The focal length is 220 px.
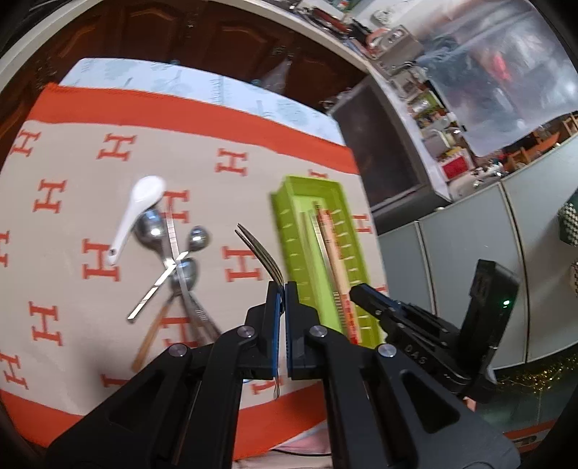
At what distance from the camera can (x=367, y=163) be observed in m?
0.824

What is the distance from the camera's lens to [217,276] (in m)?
0.252

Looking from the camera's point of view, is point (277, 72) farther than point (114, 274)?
Yes

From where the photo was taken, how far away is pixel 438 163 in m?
0.709

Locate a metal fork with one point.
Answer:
(260, 252)

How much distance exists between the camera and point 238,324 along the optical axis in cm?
24.5

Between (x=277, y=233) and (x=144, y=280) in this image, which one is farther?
(x=277, y=233)

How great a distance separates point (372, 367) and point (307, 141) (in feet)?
1.449

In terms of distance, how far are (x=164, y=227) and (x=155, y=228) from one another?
0.017m

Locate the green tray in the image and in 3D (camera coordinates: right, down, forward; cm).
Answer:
(307, 188), at (4.0, -6.2, 35.6)

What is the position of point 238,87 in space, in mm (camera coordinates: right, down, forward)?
(-95, -296, 398)

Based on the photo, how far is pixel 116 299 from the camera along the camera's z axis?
0.178m

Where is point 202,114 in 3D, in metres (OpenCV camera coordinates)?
(-0.133, -0.186, 0.318)

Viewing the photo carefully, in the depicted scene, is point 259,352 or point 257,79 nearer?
point 259,352

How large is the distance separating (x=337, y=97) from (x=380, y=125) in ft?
1.016

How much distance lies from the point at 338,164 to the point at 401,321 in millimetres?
382

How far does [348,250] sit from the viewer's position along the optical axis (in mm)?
358

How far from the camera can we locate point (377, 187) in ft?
2.580

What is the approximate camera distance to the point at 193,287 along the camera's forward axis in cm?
23.1
